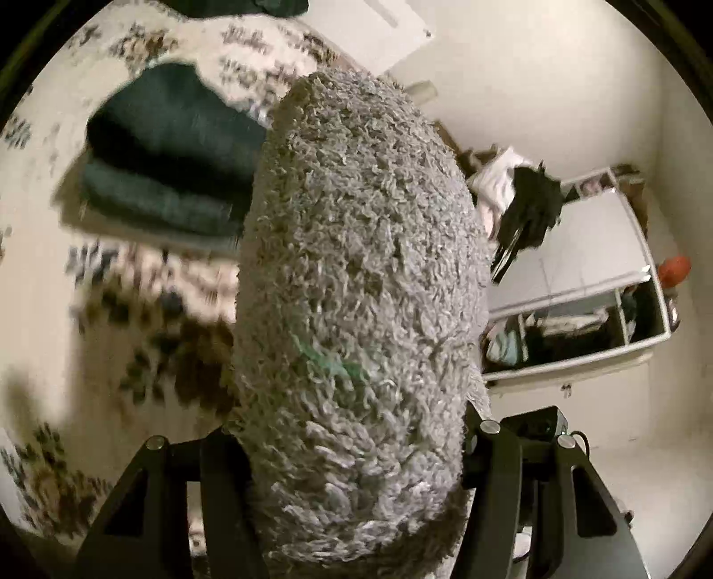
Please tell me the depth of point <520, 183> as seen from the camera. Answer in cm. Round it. about 127cm
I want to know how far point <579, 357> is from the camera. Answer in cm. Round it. about 152cm
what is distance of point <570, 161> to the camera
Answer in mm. about 1511mm
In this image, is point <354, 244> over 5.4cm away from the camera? yes
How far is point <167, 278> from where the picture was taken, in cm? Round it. about 30cm
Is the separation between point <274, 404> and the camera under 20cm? yes
